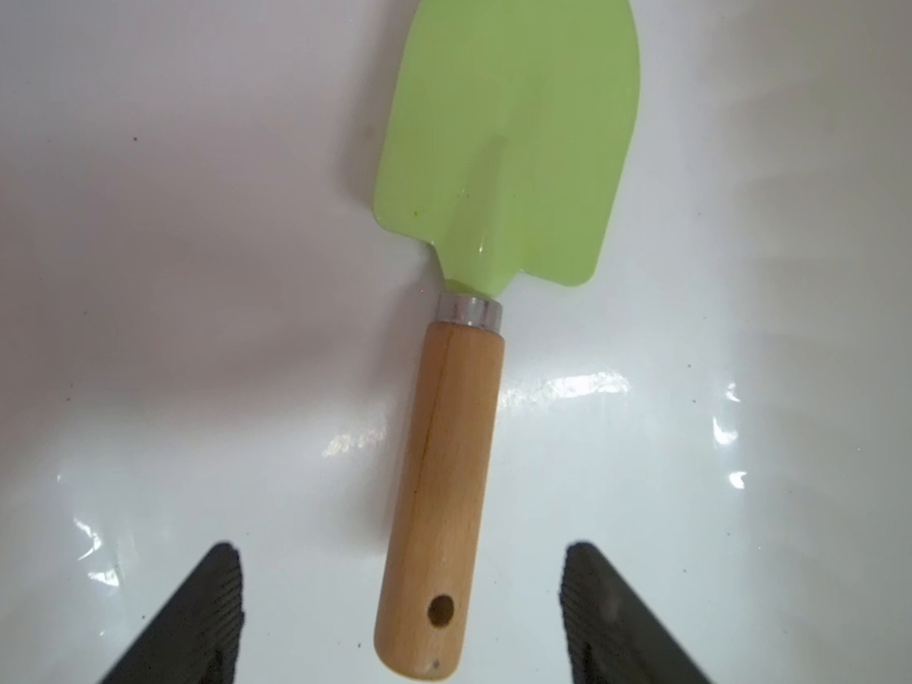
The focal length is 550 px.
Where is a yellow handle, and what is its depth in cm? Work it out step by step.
Position in the image: (422, 611)
Edges: (398, 495), (481, 508)
Size in pixels = sqrt((481 - 398)**2 + (508 - 495)**2) = 84 px
Real size ~ 2.2 cm
Distance = focal length * real size / size in pixels = 550 * 2.2 / 84 = 14.4 cm
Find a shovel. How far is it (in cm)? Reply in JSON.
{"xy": [514, 102], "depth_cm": 14.5}
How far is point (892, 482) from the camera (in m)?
0.135
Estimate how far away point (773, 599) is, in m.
0.171
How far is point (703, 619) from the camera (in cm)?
17.7
